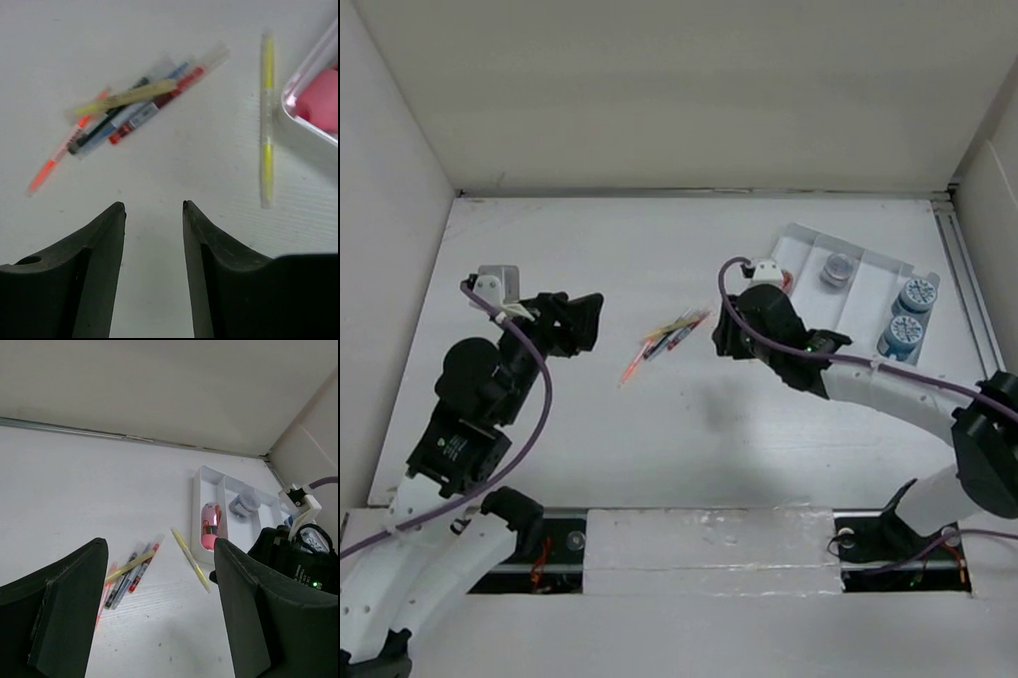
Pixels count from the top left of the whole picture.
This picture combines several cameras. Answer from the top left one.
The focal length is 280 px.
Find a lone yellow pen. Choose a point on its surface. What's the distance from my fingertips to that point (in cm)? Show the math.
Where the fingertips would meet: pixel (153, 207), depth ≈ 14.9 cm
Lone yellow pen: pixel (267, 119), depth ≈ 23.7 cm
Ahead = object depth - fingertip depth = 23.7 - 14.9 = 8.8 cm
Right of the fingertips ≈ 9.4 cm
Down from the fingertips ≈ -6.3 cm
Distance = √(ahead² + right² + down²) = √(8.8² + 9.4² + (-6.3)²) = 14.3 cm
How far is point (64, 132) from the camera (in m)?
0.302
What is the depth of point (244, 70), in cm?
24.7
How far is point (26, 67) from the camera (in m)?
0.322
